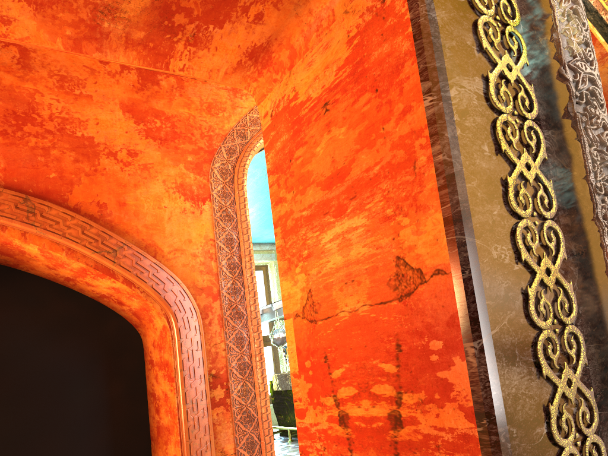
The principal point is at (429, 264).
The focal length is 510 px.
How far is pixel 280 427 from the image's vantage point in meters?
9.53

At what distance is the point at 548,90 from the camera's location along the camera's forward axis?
1.83 m

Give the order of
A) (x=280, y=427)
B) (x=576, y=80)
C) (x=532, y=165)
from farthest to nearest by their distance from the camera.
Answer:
1. (x=280, y=427)
2. (x=576, y=80)
3. (x=532, y=165)

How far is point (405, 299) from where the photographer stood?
1.55 meters

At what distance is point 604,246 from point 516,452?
73 centimetres

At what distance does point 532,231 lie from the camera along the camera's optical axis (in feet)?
5.20

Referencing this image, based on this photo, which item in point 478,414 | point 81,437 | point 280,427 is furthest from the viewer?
point 280,427

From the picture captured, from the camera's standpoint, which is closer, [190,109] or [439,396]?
[439,396]

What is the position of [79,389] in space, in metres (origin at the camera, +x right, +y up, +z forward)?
(-2.74, -0.99, 4.02)

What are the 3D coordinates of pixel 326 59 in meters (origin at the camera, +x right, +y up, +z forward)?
(-0.38, 0.75, 1.86)

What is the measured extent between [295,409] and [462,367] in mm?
1034

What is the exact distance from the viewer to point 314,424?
199cm

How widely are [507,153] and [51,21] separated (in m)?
1.58

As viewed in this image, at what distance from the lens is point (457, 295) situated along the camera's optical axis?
1.38 m

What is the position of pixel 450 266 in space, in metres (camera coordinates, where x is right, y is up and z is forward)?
(0.07, -0.01, 1.40)

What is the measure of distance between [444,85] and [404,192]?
1.08 feet

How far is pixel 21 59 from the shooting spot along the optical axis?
353cm

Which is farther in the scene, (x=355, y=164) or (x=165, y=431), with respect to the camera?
(x=165, y=431)

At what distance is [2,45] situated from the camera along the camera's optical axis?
3.48 m

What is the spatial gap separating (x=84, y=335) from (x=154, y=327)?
64cm

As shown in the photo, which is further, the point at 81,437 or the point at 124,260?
the point at 81,437

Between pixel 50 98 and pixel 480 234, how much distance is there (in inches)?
147

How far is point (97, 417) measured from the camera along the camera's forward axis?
4063 millimetres
